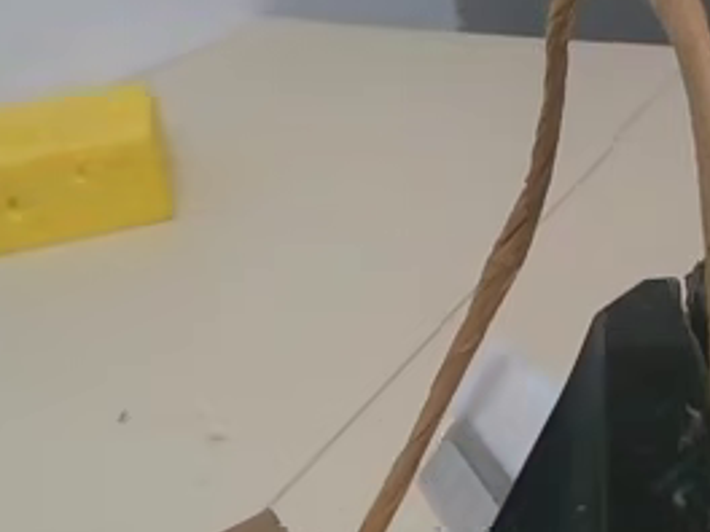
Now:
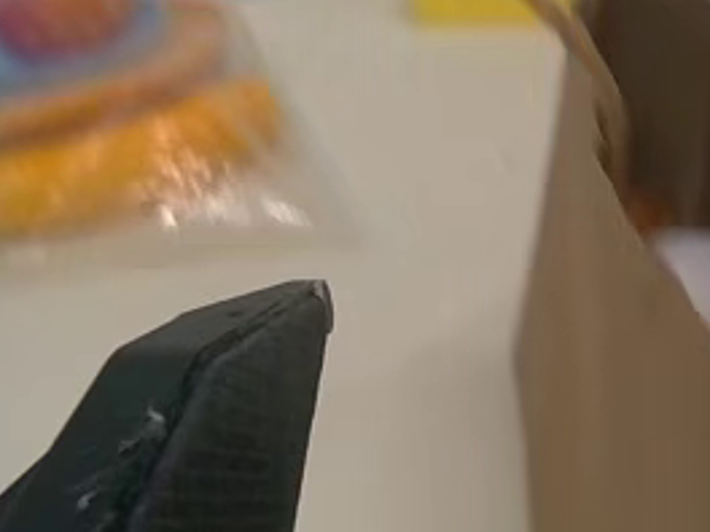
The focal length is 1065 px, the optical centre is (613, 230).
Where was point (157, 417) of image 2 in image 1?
on the gripper
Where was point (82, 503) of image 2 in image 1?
on the gripper
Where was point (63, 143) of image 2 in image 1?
out of view
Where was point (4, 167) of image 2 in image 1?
out of view
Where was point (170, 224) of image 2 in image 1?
out of view
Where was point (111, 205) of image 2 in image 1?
out of view
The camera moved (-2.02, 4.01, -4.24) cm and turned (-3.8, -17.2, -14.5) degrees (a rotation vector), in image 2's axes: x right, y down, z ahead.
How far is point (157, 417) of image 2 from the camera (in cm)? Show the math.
In image 1: it moves with the camera, so can't triangulate
Depth ≈ 7.0 cm
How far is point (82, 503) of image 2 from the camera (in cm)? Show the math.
In image 1: it moves with the camera, so can't triangulate
Depth ≈ 6.3 cm
